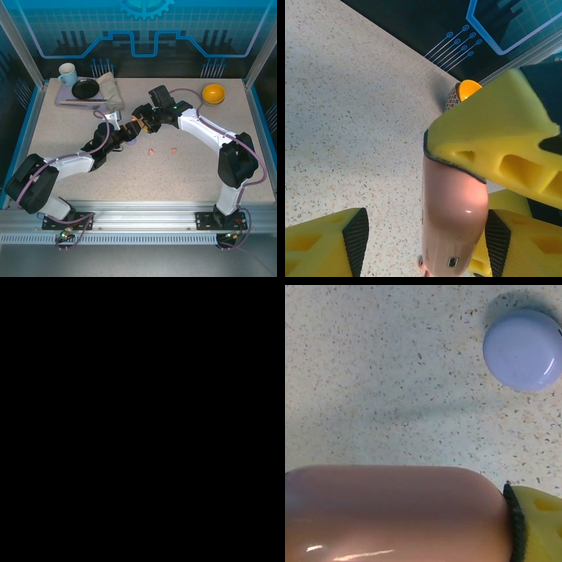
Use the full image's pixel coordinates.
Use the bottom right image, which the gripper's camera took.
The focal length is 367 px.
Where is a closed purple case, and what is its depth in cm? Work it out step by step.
Location: (526, 349)
Opposite edges: (506, 314), (545, 387)
Span in pixels = sqrt((545 - 506)^2 + (387 - 314)^2) = 83 px
True span ≈ 4.8 cm
Distance from the camera = focal length * true span / span in pixels = 367 * 4.8 / 83 = 21.2 cm
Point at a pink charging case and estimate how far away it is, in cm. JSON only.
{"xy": [381, 524], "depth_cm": 7.4}
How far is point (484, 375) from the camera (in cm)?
25.6
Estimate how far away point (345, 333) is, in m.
0.348
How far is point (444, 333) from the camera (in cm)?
26.6
